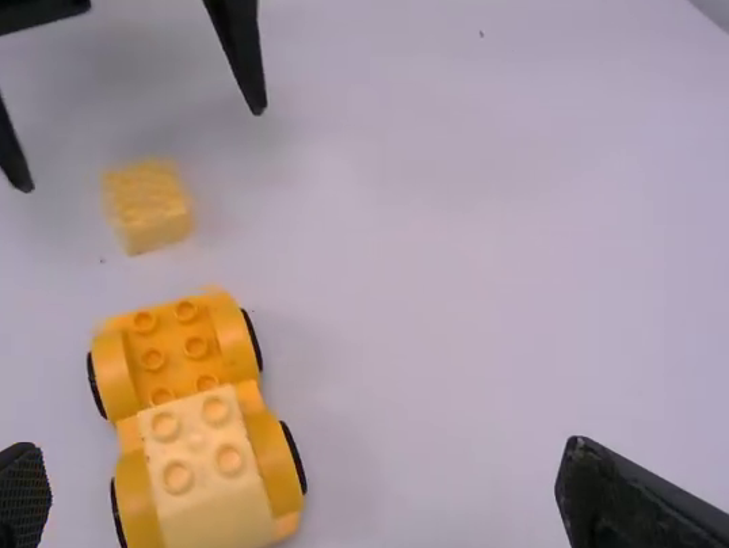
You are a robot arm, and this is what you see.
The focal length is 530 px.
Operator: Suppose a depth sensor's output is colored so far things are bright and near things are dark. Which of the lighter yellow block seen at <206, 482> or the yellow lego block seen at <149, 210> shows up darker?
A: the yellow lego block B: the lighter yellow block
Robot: B: the lighter yellow block
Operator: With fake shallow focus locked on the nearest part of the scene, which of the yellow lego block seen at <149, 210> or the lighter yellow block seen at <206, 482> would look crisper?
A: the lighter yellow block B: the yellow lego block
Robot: A: the lighter yellow block
